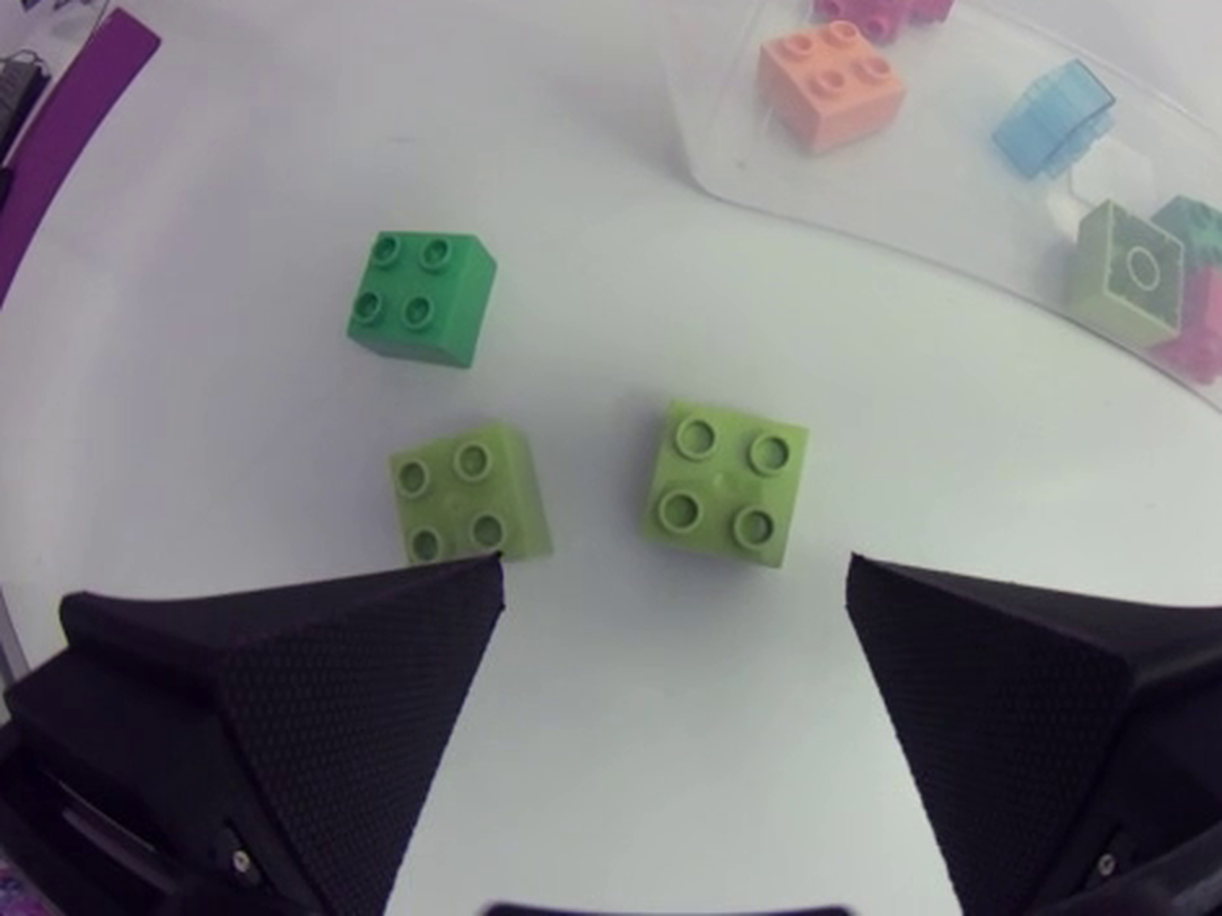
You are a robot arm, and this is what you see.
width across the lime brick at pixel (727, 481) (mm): 31
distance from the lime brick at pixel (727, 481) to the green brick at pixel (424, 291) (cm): 8.9
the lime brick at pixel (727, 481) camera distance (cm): 12.6
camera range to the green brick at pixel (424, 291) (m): 0.138
